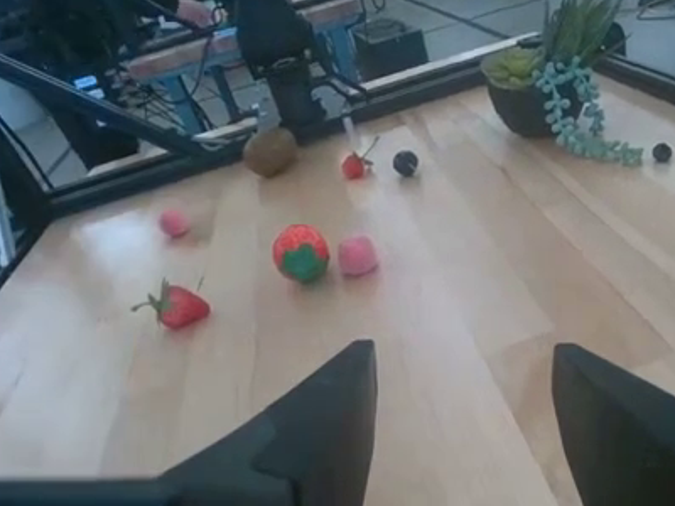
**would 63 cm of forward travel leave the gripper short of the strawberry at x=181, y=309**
no

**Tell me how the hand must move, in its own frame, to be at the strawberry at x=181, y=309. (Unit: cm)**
left by 18.5, down by 10.5, forward by 27.5

